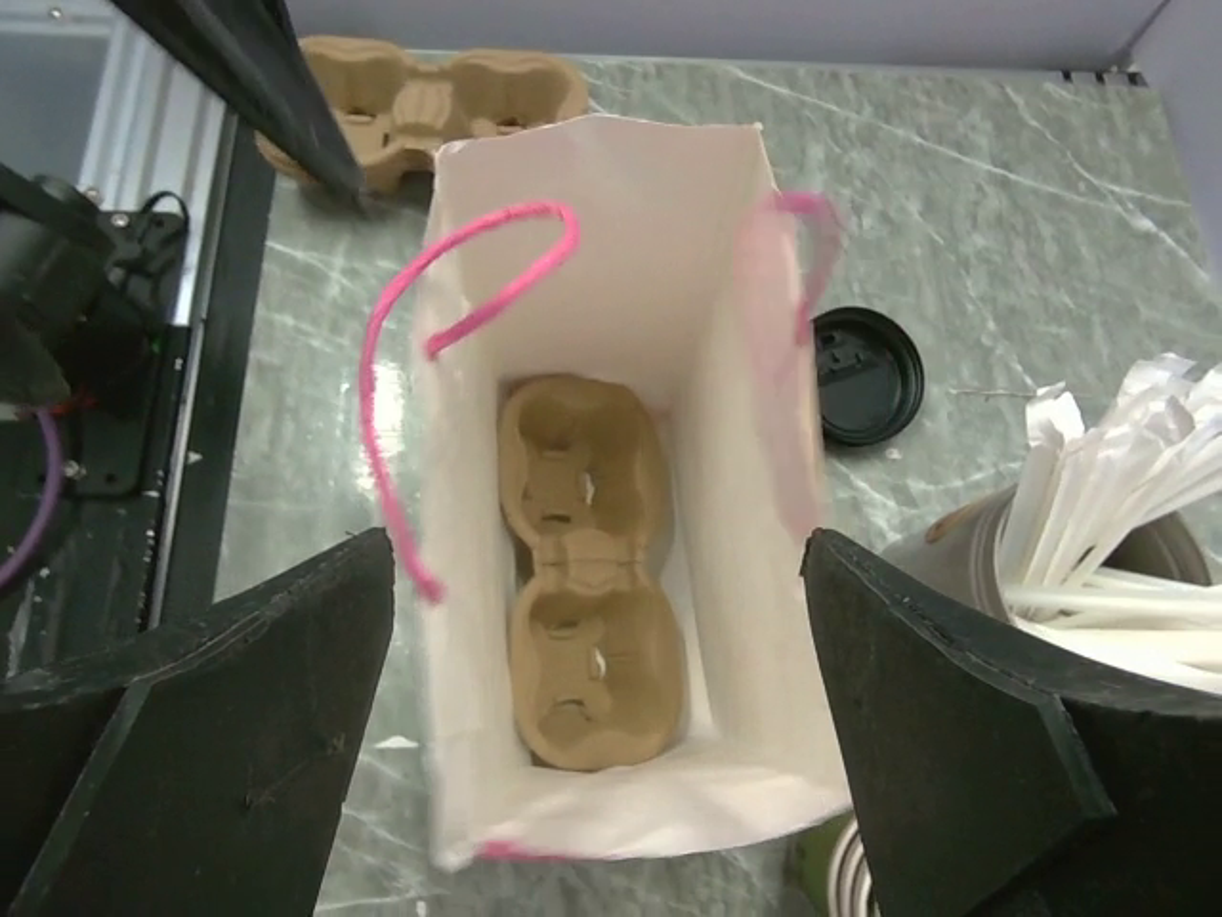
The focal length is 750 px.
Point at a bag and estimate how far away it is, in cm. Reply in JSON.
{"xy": [676, 304], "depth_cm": 35.1}
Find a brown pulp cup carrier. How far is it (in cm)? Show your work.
Position in the image: (596, 644)
Opposite edges: (581, 379), (602, 766)
Apparent size = sqrt((602 - 581)^2 + (766 - 379)^2) = 388 px
Physical size ≈ 21.6 cm
Depth = focal length * physical size / apparent size = 750 * 21.6 / 388 = 41.8 cm
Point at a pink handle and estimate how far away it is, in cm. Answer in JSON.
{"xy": [527, 211], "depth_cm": 25.0}
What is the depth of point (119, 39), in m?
0.565
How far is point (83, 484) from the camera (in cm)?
45.6
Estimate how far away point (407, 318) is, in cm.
51.4
